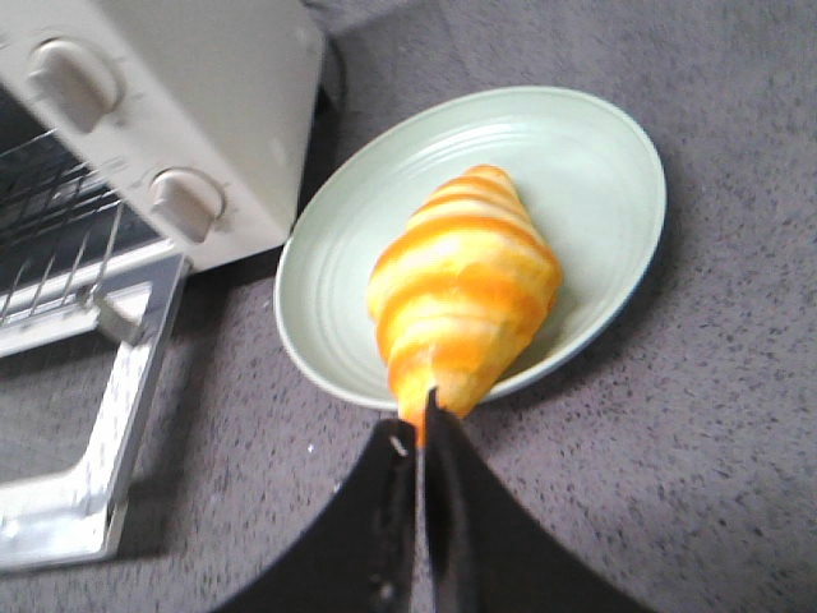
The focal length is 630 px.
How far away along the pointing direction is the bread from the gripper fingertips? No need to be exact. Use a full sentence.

Moving straight along its axis, the tool tip reaches the level of the bread after 12 centimeters.

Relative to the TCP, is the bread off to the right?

yes

